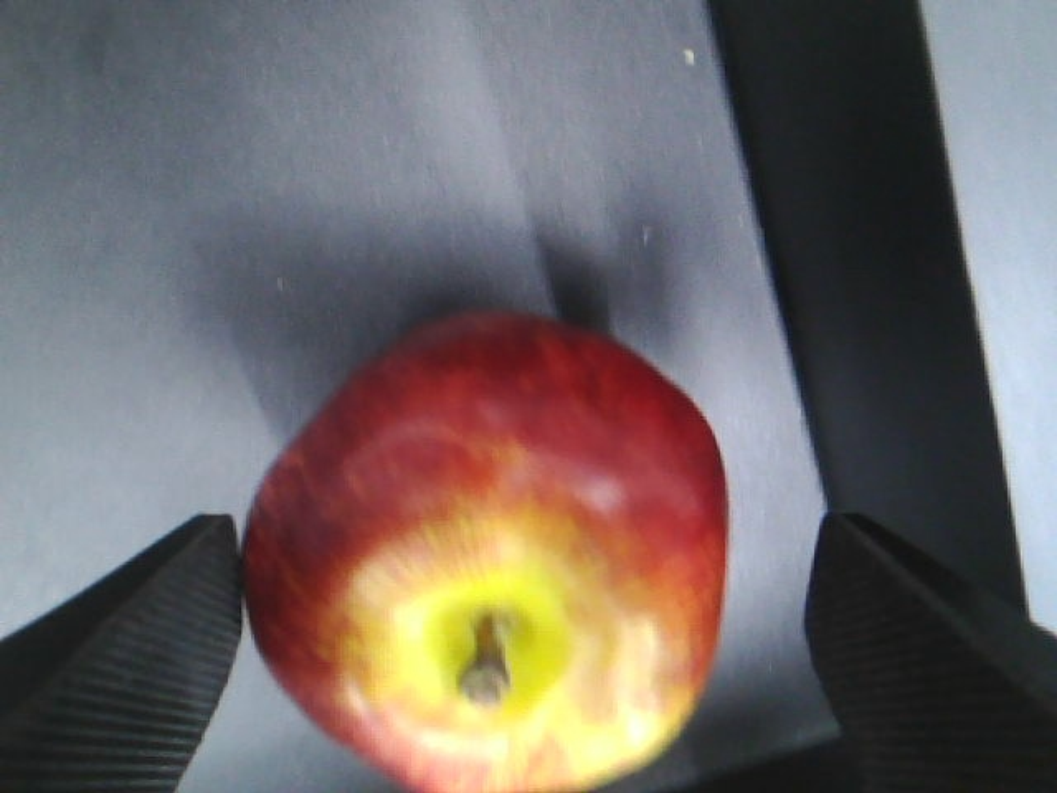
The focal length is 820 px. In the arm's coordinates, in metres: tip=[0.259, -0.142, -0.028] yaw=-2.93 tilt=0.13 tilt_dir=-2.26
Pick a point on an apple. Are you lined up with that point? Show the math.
Apple: pixel (486, 554)
Spot straight below the gripper: (538, 581)
Gap right in the image ≈ -0.008 m
Gap up in the image ≈ 0.010 m
Image right, in the arm's axes = (cos(yaw), sin(yaw)) = (cos(-2.93), sin(-2.93)) = (-0.978, -0.210)
Image up, in the arm's axes = (-sin(yaw), cos(yaw)) = (0.210, -0.978)
Move = gap right × image right + gap up × image up = -0.008 × (-0.978, -0.210) + 0.010 × (0.210, -0.978) = (0.010, -0.008) m
New position = tip + move = (0.259, -0.142) + (0.010, -0.008) = (0.269, -0.150) m
Distance to move = √(0.010² + (-0.008)²) = 0.013 m
Lined up (within 0.02 m)? 0.013 < 0.02, so yes
